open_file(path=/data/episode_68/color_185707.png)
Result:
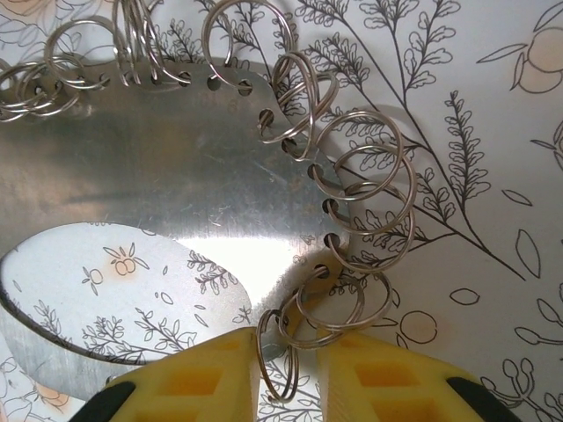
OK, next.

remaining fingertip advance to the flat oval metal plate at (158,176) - 3.3 centimetres
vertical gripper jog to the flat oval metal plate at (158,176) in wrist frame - up by 3.6 centimetres
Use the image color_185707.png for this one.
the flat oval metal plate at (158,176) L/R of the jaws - left
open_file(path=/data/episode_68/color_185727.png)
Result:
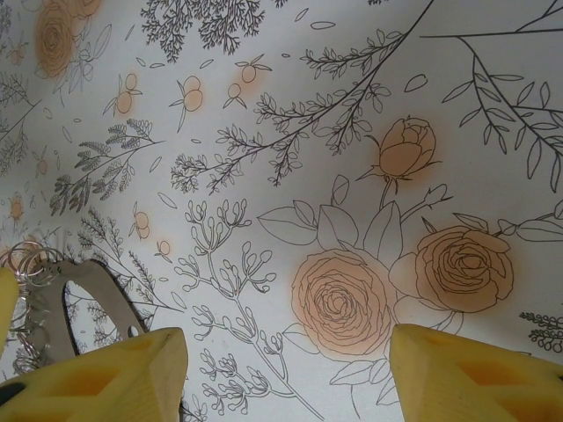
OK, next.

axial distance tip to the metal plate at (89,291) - 9.2 centimetres
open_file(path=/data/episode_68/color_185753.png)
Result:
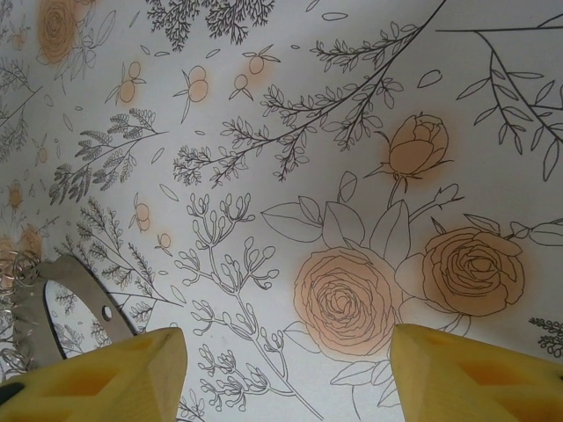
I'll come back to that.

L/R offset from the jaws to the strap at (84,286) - left by 11.7 centimetres
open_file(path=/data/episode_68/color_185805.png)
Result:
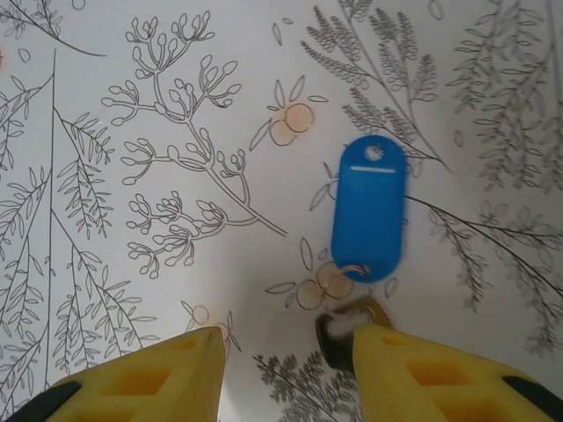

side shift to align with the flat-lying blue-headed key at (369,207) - right by 2.7 centimetres
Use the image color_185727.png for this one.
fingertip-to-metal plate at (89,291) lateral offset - left by 11.4 centimetres
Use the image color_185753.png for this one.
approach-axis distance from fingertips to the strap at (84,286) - 9.3 centimetres
